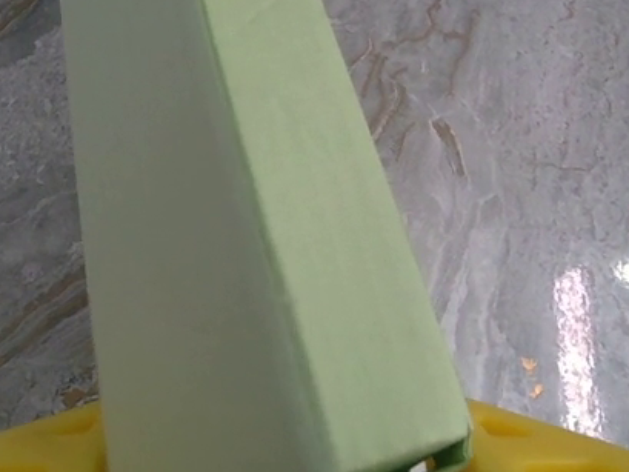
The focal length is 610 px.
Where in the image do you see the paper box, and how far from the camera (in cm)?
[225, 189], 7.0 cm

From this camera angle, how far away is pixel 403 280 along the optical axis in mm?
73

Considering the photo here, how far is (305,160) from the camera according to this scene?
0.245 ft

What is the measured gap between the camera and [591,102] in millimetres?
229

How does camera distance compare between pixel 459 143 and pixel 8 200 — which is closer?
pixel 8 200

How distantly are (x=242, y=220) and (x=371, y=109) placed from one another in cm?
15.9

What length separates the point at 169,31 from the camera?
8.0 cm

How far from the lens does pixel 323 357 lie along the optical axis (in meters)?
0.06

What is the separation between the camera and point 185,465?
6.4 centimetres

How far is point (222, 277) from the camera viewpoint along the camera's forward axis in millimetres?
67

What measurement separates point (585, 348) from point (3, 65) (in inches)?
8.64

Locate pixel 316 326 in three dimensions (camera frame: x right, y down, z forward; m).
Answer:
(0.000, 0.009, 0.064)

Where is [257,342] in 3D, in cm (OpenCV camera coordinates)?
(-0.6, 1.1, 6.3)

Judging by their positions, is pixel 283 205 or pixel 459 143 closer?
pixel 283 205

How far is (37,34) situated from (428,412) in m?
0.21

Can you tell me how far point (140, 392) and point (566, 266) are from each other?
6.48 inches

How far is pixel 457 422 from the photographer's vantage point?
6.7 cm

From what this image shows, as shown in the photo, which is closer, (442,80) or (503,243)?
(503,243)
